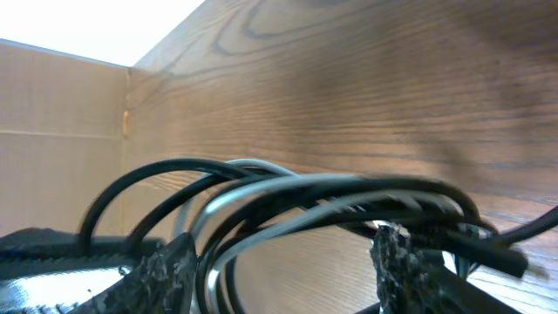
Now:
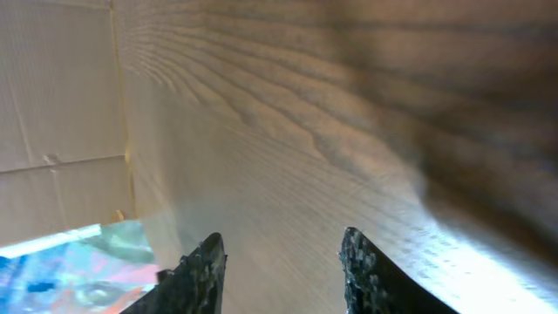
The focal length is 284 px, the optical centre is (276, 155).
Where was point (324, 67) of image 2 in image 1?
[332, 173]
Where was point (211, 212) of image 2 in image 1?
[244, 285]
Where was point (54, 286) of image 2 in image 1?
out of view
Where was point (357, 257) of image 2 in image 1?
on the gripper
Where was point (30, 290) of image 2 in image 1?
out of view
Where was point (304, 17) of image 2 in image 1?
[318, 151]
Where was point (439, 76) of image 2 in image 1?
[383, 173]
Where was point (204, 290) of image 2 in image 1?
on the gripper
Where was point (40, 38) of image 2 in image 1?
[63, 164]
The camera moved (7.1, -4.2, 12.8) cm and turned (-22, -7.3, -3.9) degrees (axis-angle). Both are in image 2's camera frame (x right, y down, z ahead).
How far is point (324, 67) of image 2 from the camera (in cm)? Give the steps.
Same point in image 1: (332, 173)
Lens distortion: small
Without the rotation = (332, 173) rotated by (22, 7.3, 3.9) degrees = (377, 65)
Shift in x = 377 - 324 = 53 px
Pixels from centre = 377 - 276 = 101 px
Depth = (focal length × move right - pixels from centre × move ahead) / shift = (284 × 7.1 - 101 × 12.8) / 53 = (2016.4 - 1292.8) / 53 = 723.6 / 53 = 13.7 cm
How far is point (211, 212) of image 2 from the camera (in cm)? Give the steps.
Same point in image 1: (244, 285)
Lens distortion: small
Without the rotation = (244, 285) rotated by (22, 7.3, 3.9) degrees = (278, 166)
Shift in x = 278 - 211 = 67 px
Pixels from centre = 278 - 276 = 2 px
Depth = (focal length × move right - pixels from centre × move ahead) / shift = (284 × 7.1 - 2 × 12.8) / 67 = (2016.4 - 25.6) / 67 = 1990.8 / 67 = 29.7 cm
